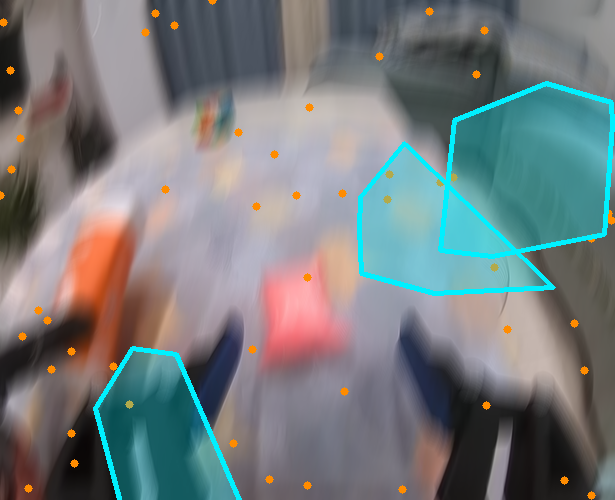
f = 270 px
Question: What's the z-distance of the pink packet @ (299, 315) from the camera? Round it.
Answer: Around 0.15 m.

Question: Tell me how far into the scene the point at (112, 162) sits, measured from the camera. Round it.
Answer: 0.50 m from the camera.

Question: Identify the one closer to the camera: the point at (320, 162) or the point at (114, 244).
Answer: Should be the point at (114, 244).

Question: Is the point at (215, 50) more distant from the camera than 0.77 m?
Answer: Yes

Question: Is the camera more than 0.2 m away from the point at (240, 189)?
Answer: Yes

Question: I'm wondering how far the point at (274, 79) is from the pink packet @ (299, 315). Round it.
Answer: roughly 2.02 m

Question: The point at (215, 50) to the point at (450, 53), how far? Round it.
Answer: ~1.58 m

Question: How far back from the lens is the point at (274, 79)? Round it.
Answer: The depth is 1.68 m.

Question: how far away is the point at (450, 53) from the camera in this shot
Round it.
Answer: Maybe 0.81 m.

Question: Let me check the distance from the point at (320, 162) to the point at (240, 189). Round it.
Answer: Around 0.10 m.

